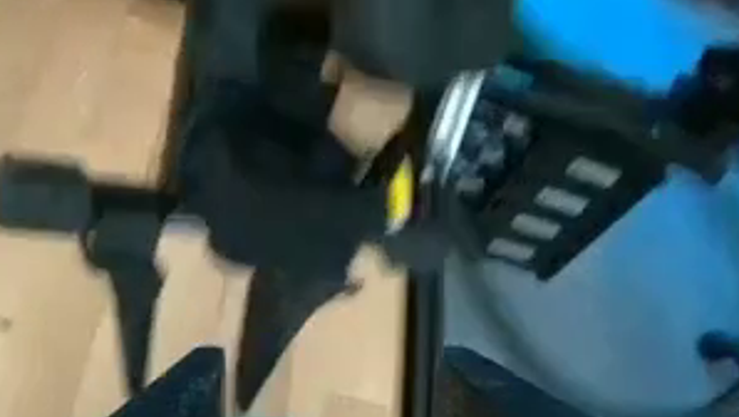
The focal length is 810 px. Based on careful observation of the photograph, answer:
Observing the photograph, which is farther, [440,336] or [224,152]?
[440,336]

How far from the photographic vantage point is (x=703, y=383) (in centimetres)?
174.4

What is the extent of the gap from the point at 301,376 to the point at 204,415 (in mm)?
421

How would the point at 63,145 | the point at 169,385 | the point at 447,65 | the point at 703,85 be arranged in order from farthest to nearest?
the point at 703,85
the point at 63,145
the point at 447,65
the point at 169,385

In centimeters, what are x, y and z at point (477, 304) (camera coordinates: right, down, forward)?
(20.7, 19.2, 164.0)

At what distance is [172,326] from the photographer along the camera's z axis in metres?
0.48

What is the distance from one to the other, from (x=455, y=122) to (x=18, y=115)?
324mm

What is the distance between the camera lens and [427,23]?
24.5cm

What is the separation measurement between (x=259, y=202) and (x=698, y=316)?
1.78 m

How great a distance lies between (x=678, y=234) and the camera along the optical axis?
2014mm

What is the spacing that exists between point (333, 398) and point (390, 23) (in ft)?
1.02

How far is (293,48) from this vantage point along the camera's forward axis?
29.4 centimetres

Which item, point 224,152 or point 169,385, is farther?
point 224,152

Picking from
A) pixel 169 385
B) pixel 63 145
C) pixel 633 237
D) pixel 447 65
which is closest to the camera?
pixel 169 385

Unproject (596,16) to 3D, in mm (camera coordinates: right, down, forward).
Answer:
(611, -527, 2340)

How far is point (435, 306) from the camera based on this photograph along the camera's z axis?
56.6 cm

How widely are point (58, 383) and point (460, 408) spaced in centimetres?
38.9

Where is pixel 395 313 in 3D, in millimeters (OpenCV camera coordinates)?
(16, 72, 553)

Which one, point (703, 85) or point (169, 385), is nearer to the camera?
point (169, 385)

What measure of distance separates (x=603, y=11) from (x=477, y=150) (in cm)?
177.7

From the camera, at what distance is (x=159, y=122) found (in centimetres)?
57.1

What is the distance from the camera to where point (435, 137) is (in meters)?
0.64

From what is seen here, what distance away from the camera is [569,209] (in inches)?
31.27
